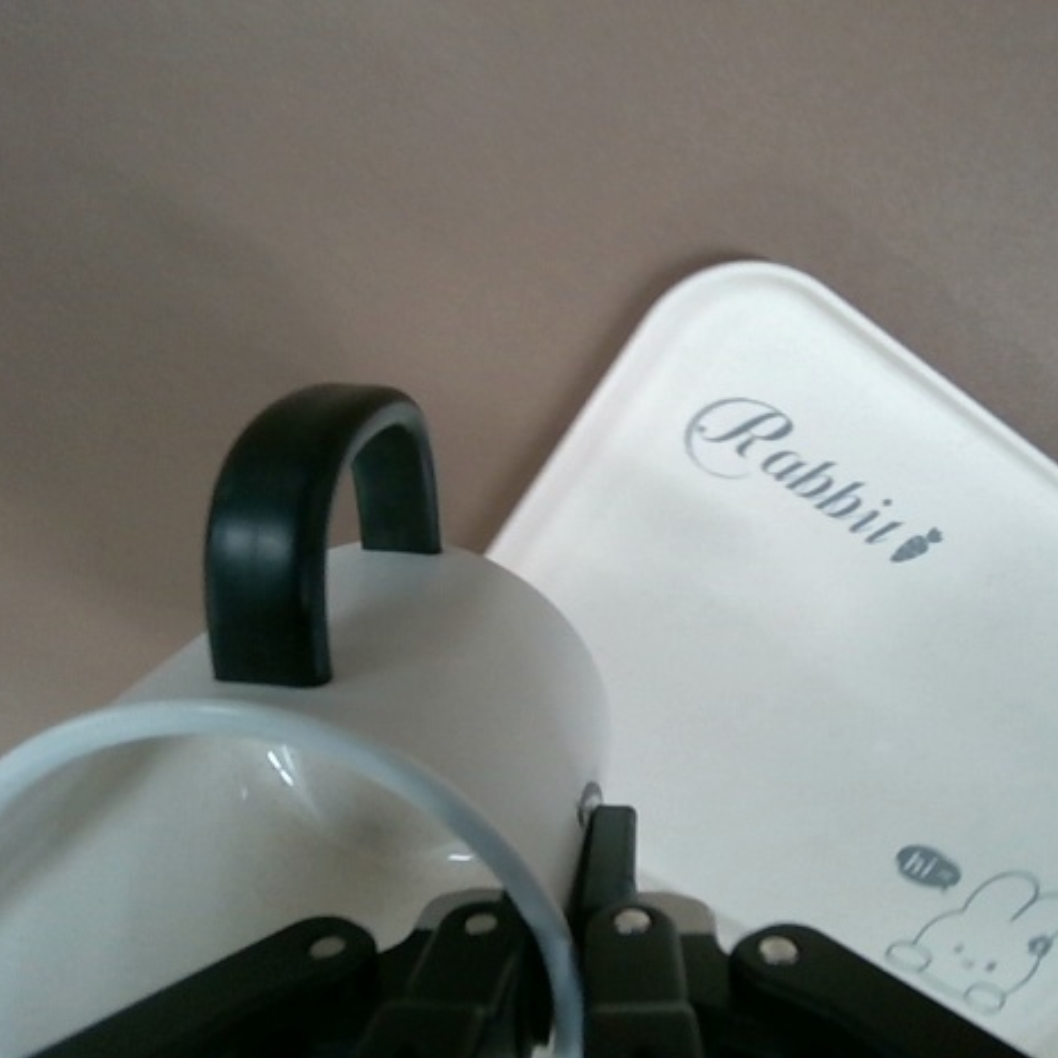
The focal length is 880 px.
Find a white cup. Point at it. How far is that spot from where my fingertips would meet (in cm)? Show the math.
Where the fingertips would meet: pixel (581, 887), depth ~ 16.4 cm
White cup: pixel (198, 816), depth ~ 17.0 cm
Forward = object depth - fingertip depth = 17.0 - 16.4 = 0.6 cm
Right of the fingertips ~ -7.5 cm
Down from the fingertips ~ -1.1 cm
Total distance = sqrt(forward**2 + right**2 + down**2) = sqrt(0.6**2 + (-7.5)**2 + (-1.1)**2) = 7.6 cm
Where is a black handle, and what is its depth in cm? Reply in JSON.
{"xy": [282, 464], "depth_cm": 11.3}
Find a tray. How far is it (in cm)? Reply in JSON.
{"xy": [938, 720], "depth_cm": 30.1}
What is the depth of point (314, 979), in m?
0.104
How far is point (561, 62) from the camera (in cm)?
23.0
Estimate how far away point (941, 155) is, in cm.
23.7
